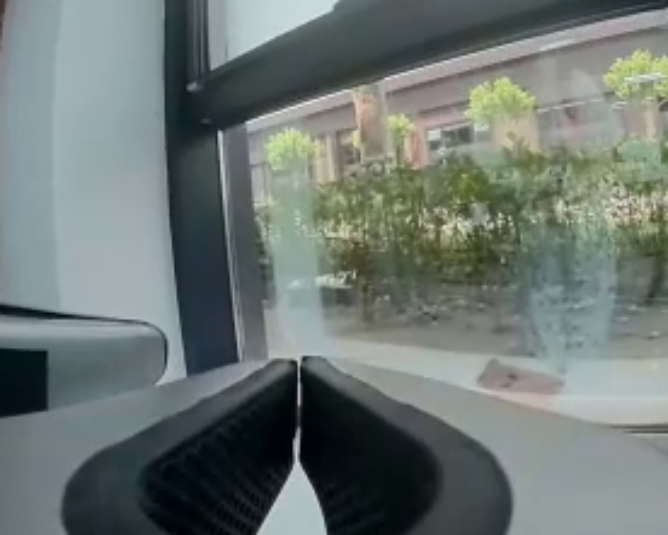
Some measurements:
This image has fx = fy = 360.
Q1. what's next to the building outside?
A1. a row of green bushes is next to the building.

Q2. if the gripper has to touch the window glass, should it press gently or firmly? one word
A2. gently

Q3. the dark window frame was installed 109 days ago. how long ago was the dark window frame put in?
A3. 109 days ago

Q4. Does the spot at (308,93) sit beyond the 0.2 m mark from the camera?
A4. Yes.

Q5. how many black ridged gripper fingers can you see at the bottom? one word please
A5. two

